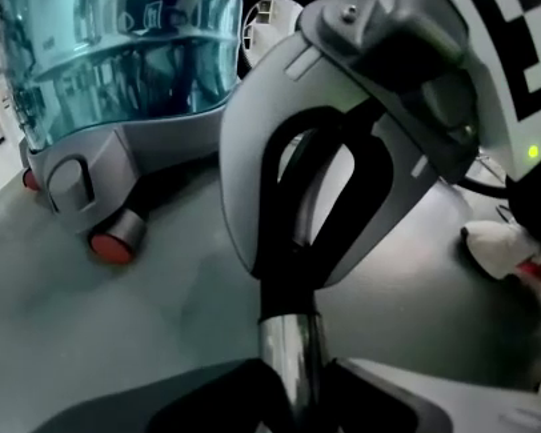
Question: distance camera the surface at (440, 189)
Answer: I'd say 0.364 metres.

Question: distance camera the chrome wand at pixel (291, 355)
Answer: I'd say 0.065 metres.

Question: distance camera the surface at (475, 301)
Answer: I'd say 0.163 metres.

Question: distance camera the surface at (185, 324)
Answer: I'd say 0.135 metres.

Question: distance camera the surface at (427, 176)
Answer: I'd say 0.101 metres.

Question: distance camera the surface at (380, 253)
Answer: I'd say 0.207 metres.

